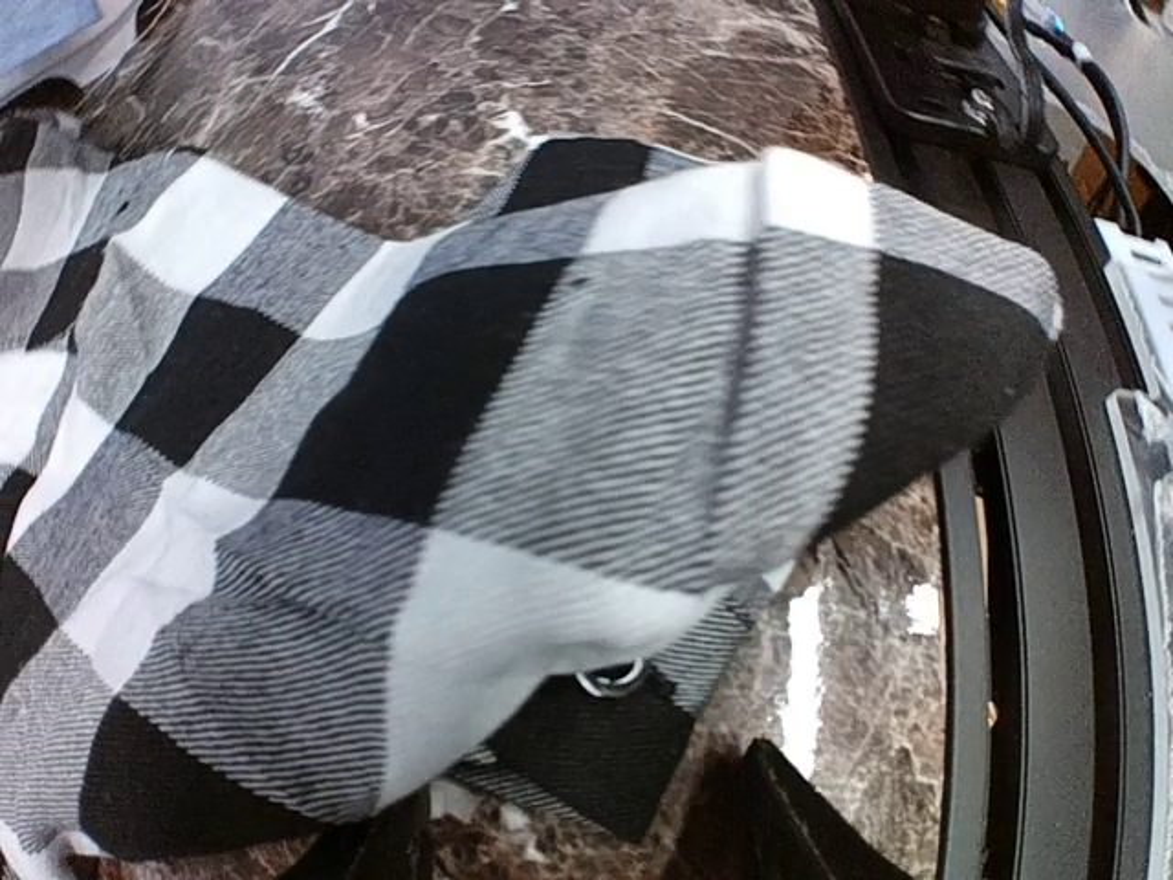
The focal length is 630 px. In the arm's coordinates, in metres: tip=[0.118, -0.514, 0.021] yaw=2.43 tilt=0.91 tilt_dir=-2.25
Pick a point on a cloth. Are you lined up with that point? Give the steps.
Cloth: at (343, 486)
Going straight down, the gripper lands at: (586, 775)
Error right in the image ≈ -0.027 m
Error up in the image ≈ 0.033 m
Image right, in the arm's axes = (cos(yaw), sin(yaw)) = (cos(2.43), sin(2.43)) = (-0.757, 0.653)
Image up, in the arm's axes = (-sin(yaw), cos(yaw)) = (-0.653, -0.757)
Move = error right · image right + error up · image up = -0.027 · (-0.757, 0.653) + 0.033 · (-0.653, -0.757) = (-0.001, -0.043) m
Goal = tip + move = (0.118, -0.514) + (-0.001, -0.043) = (0.117, -0.557) m
Length of the move = √((-0.001)² + (-0.043)²) = 0.043 m
Lined up (within 0.02 m)? 0.043 ≥ 0.02, so no
